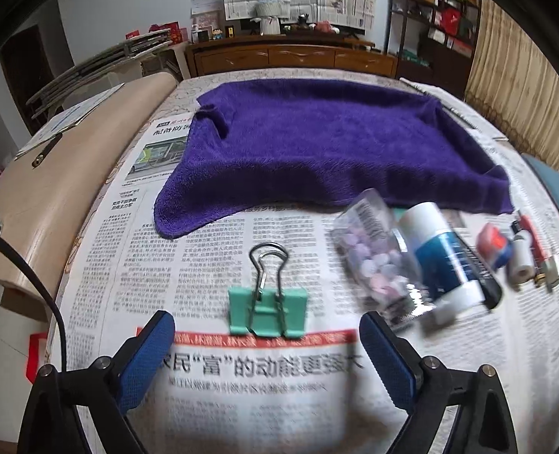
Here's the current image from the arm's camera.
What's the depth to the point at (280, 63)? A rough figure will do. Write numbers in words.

one hundred sixty-three centimetres

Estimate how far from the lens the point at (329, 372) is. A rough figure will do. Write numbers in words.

eleven centimetres

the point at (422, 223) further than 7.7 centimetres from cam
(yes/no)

yes

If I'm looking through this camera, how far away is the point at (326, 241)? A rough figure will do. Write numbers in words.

sixteen centimetres

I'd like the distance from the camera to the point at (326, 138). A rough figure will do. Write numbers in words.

twenty-three centimetres

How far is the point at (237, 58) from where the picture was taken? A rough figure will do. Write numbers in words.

one hundred fifty-six centimetres

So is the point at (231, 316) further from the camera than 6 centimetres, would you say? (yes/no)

yes

